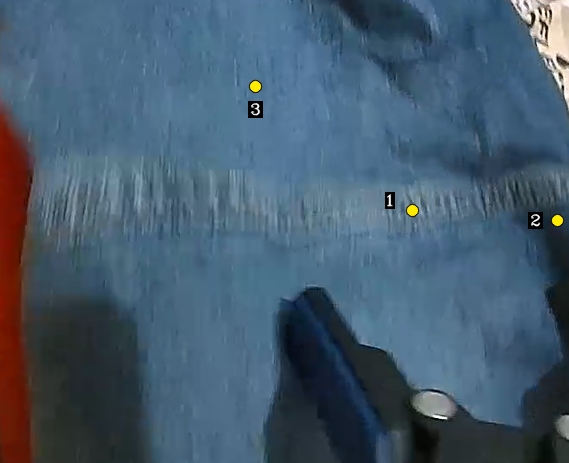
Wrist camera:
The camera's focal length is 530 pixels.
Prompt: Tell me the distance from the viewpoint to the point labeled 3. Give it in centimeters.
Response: 12.7

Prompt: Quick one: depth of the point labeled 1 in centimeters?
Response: 14.8

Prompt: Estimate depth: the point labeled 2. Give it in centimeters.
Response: 17.0

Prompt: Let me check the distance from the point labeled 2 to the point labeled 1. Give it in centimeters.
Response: 6.5

